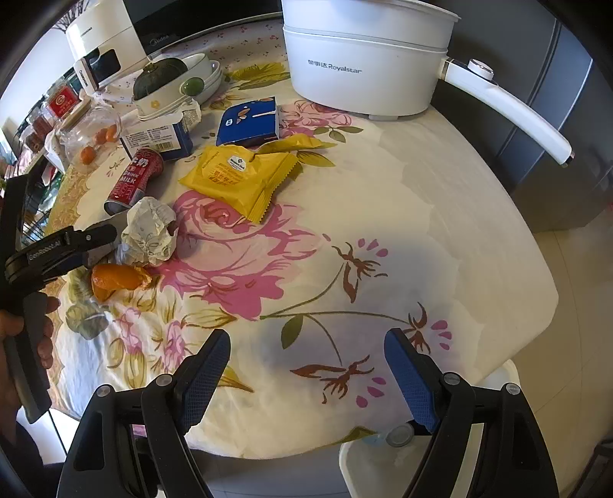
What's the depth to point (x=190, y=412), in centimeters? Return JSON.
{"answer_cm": 6.4}
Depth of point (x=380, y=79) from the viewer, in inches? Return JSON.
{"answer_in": 7.4}
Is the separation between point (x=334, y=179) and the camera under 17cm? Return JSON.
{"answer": false}
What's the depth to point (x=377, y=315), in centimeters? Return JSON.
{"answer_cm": 16.6}
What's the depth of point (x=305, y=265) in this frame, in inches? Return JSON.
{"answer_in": 7.2}
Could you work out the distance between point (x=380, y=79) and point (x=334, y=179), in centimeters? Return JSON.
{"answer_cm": 13.6}
